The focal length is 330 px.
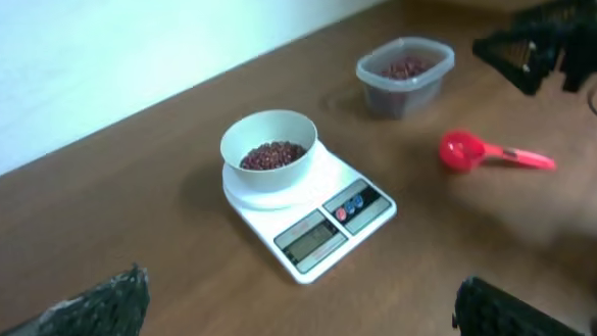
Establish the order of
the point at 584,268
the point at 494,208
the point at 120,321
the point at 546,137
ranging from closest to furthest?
the point at 120,321
the point at 584,268
the point at 494,208
the point at 546,137

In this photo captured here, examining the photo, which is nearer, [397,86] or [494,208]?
[494,208]

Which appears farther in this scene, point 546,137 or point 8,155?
point 8,155

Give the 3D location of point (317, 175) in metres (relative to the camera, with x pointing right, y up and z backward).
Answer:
(0.025, -0.009, -0.424)

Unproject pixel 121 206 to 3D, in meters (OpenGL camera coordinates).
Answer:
(-0.248, -0.055, -0.471)

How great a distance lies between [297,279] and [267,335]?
60mm

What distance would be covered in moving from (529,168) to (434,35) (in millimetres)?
469

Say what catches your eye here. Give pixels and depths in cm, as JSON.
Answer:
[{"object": "orange-red plastic measuring scoop", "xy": [480, 152], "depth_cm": 43.7}]

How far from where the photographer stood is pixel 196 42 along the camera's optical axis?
0.68 m

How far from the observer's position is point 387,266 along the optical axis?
1.173 feet

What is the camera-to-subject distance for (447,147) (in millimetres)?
446

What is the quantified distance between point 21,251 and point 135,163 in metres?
0.18

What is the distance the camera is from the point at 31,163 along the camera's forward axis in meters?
0.57

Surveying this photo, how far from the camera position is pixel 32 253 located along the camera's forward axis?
0.43m

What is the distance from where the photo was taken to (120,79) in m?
0.62

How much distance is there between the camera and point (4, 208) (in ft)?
1.62

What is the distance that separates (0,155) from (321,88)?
56.2cm

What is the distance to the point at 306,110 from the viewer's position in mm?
600
